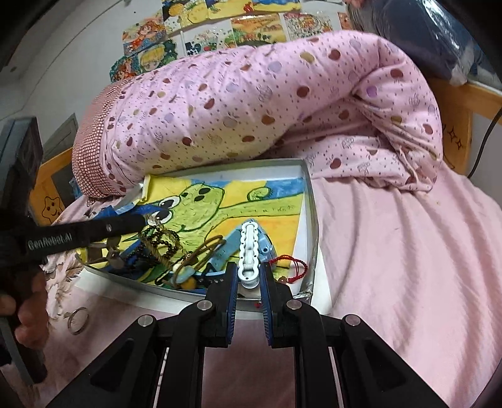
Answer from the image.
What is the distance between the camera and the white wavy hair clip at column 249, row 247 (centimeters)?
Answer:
It's about 13.3 centimeters away.
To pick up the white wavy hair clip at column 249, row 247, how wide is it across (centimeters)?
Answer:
Looks like 1.3 centimeters.
